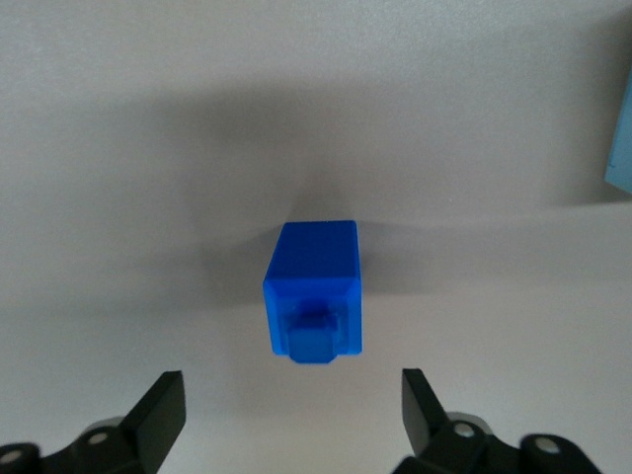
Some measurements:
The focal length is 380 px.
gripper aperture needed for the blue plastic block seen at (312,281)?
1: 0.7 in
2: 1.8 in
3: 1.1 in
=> 2: 1.8 in
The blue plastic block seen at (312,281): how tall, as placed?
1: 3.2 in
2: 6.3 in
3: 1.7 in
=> 1: 3.2 in
